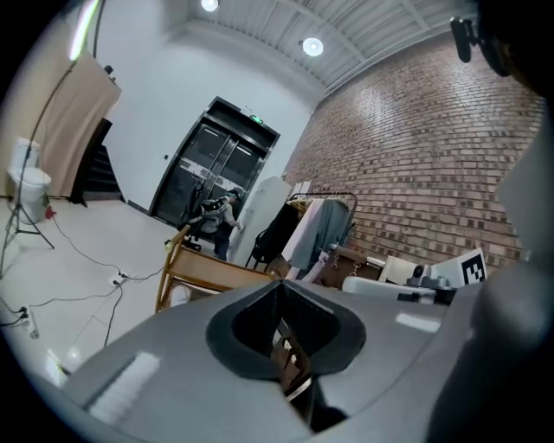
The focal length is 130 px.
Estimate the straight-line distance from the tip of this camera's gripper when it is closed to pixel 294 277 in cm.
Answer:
96.2

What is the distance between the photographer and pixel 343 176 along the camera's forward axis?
1433 mm

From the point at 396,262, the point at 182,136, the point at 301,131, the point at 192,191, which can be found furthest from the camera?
the point at 301,131

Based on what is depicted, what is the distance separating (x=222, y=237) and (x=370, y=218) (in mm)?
2073

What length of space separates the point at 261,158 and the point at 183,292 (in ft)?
11.088

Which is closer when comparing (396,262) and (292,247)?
(396,262)

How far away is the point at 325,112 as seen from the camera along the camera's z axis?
2.714 metres

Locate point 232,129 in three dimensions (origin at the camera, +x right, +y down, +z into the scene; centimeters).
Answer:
(-111.6, -217.3, 273.9)

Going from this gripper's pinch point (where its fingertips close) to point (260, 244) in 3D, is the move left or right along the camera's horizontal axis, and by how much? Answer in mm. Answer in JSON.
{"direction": "left", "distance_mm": 243}

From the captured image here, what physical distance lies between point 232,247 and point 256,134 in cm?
290.2

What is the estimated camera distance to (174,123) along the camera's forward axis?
84.04 inches

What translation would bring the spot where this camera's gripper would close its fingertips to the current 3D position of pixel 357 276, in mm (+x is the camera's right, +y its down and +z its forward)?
(305, 176, 334)

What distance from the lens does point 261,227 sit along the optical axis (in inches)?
91.75

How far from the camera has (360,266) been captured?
0.446 meters

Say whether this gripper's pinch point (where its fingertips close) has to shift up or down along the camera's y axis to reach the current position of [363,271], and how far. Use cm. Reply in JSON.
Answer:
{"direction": "down", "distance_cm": 15.2}

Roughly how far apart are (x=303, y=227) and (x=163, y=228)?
2.787m

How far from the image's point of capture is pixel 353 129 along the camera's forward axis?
156.1 centimetres

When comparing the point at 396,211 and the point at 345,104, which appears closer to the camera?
the point at 396,211

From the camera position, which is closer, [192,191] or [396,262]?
[396,262]

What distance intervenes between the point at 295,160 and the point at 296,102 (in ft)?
7.280

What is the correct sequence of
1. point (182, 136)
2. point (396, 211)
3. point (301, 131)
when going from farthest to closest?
point (301, 131), point (182, 136), point (396, 211)

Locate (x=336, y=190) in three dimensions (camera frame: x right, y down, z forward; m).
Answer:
(0.684, -0.325, 1.453)

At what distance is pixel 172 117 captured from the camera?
2.075m

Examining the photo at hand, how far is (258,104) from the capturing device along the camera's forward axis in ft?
9.235

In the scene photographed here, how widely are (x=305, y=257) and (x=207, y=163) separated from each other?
3147 mm

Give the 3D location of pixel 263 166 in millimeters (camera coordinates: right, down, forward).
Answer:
(-371, -1313, 3175)

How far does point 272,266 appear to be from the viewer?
1921mm
